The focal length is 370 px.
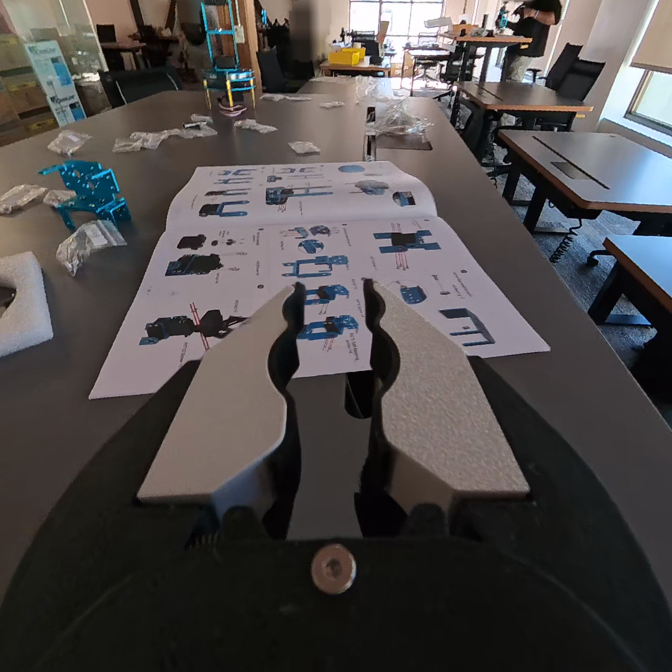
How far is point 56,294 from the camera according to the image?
0.928 feet

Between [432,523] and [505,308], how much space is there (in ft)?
0.817

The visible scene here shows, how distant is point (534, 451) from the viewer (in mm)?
72

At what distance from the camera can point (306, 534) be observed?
0.527 ft

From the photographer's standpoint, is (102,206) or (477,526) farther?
(102,206)

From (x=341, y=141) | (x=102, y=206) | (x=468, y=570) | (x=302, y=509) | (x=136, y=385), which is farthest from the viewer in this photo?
(x=341, y=141)

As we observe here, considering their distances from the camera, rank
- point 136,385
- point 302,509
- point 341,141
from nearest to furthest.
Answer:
point 302,509, point 136,385, point 341,141

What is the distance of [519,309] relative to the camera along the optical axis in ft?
0.907

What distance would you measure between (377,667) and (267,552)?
1.9 centimetres

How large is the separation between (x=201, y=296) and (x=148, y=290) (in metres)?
0.044

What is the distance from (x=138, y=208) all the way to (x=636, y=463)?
0.480 metres

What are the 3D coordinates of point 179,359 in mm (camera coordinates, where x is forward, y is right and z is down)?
(233, -99, 14)

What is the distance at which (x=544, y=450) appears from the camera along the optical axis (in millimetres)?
72

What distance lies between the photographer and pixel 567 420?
20.4cm

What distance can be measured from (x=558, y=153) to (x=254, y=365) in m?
2.426

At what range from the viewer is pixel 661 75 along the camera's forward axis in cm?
369.6

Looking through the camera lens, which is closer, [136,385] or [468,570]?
[468,570]

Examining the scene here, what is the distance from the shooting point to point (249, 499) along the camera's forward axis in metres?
0.070

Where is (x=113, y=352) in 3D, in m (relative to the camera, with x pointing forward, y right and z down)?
(0.237, -0.143, 0.009)

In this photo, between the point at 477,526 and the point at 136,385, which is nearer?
the point at 477,526

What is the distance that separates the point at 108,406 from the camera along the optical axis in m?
0.206

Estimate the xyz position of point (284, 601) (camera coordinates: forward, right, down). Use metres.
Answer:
(0.049, -0.007, 0.034)

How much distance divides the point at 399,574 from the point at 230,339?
7.0 centimetres
